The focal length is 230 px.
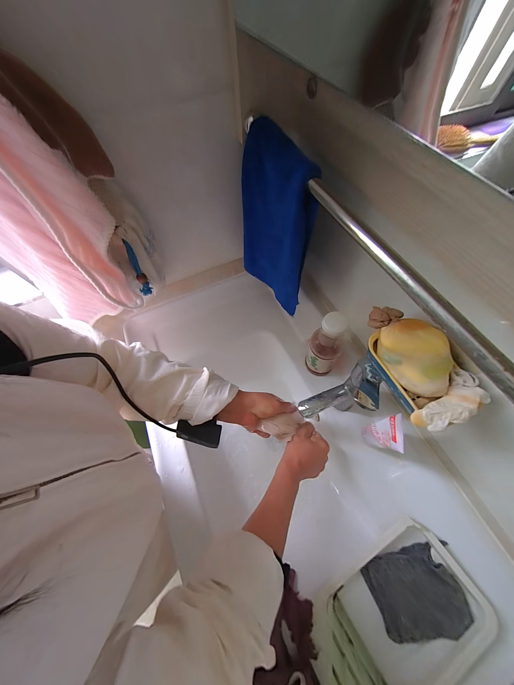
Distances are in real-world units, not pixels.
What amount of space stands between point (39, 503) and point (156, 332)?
487mm

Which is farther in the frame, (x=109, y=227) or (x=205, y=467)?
(x=205, y=467)

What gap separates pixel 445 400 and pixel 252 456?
420 millimetres

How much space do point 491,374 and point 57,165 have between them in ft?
1.45

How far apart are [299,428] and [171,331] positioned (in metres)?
0.39

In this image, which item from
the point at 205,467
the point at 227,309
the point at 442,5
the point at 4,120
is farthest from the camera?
the point at 227,309

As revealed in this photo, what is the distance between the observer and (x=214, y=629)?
0.676 ft

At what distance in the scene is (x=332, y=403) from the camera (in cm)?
39.6

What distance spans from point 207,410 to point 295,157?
1.174 feet

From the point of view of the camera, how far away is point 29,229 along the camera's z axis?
28.8cm

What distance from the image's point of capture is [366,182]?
11.38 inches

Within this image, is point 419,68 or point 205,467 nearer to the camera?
point 419,68

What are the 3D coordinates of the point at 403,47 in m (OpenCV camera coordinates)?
(0.207, -0.416, 0.324)

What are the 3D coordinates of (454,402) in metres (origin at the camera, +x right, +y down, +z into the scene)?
(0.223, 0.067, 0.259)

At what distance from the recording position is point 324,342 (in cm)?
40.7

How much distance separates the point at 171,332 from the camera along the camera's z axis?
0.59 metres

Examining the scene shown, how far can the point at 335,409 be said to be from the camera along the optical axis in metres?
0.49

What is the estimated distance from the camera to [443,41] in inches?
11.90

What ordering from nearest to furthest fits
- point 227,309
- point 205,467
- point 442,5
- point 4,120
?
1. point 4,120
2. point 442,5
3. point 205,467
4. point 227,309

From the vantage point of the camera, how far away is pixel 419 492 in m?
0.41

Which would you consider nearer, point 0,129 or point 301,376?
point 0,129

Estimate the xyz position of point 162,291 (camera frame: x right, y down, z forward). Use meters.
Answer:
(-0.239, -0.128, 0.578)

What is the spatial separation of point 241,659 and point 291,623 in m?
0.22
